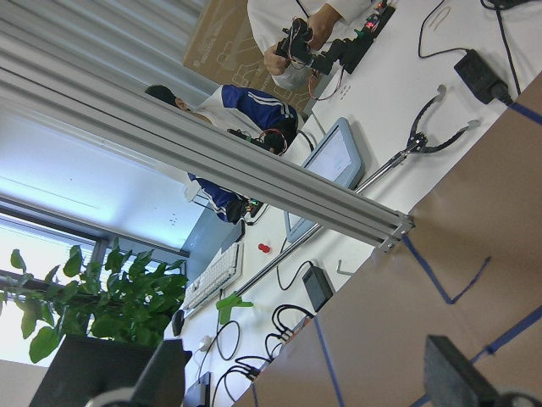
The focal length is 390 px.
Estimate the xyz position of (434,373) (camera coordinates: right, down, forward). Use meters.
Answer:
(0.056, 0.058, 0.135)

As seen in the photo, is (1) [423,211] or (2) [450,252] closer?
(2) [450,252]

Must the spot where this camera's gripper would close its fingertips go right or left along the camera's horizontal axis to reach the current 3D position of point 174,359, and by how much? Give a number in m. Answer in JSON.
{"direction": "left", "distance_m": 0.045}

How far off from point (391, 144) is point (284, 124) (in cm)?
72.7

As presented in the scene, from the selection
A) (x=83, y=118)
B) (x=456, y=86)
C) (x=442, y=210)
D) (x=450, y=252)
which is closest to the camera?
(x=83, y=118)

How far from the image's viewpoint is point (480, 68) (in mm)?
667

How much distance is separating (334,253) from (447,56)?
469 mm

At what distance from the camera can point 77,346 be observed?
923 mm

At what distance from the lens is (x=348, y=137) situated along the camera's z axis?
3.076ft

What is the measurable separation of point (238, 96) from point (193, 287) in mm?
777

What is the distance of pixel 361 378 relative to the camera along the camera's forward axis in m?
0.599

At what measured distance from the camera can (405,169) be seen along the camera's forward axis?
30.81 inches

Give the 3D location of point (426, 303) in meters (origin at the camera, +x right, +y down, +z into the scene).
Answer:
(0.212, 0.139, 0.544)

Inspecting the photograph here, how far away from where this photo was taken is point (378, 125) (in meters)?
0.908

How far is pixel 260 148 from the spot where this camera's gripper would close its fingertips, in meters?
0.371

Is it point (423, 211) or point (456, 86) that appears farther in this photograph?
point (456, 86)

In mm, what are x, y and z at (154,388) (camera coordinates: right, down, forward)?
(-33, 52, 111)

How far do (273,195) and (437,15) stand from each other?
640 millimetres

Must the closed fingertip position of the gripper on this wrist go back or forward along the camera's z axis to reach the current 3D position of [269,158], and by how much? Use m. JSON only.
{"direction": "forward", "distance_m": 0.341}

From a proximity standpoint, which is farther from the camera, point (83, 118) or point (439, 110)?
point (439, 110)

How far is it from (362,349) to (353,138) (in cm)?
50.1

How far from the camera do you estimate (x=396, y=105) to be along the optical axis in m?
0.879

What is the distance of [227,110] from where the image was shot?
5.227 feet

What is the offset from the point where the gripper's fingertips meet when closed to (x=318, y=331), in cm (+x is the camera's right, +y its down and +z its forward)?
(7.1, 17.8, 56.2)

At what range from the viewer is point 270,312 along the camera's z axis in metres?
1.032

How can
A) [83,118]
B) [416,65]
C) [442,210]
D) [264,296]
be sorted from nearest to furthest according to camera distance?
1. [83,118]
2. [442,210]
3. [416,65]
4. [264,296]

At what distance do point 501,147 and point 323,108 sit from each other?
0.699 meters
